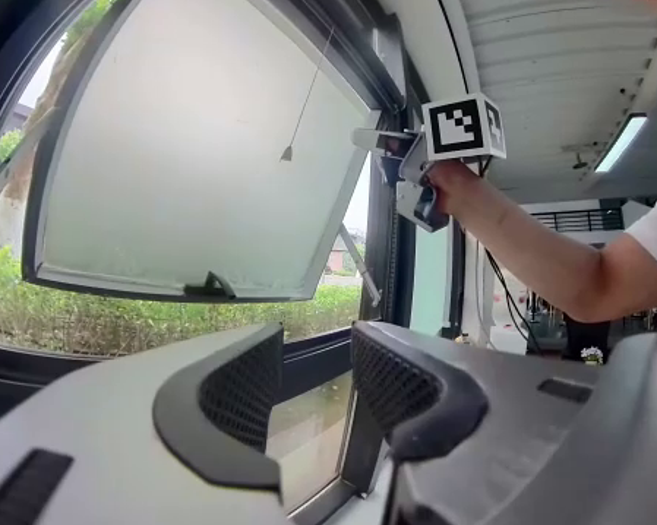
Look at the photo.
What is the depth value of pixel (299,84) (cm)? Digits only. 48.4
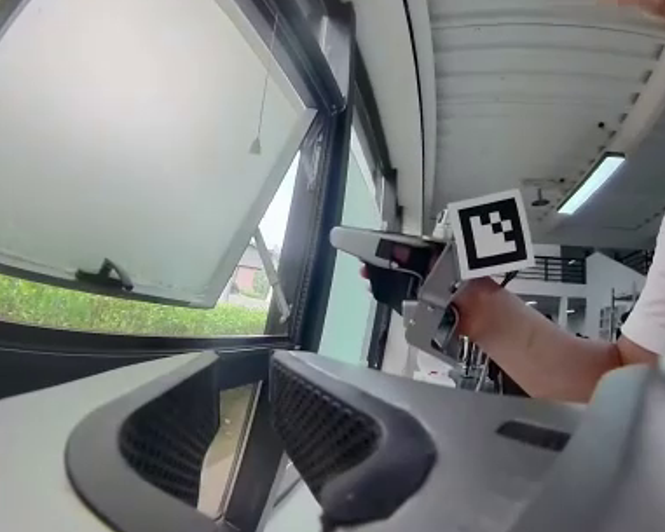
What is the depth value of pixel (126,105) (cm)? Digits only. 34.4
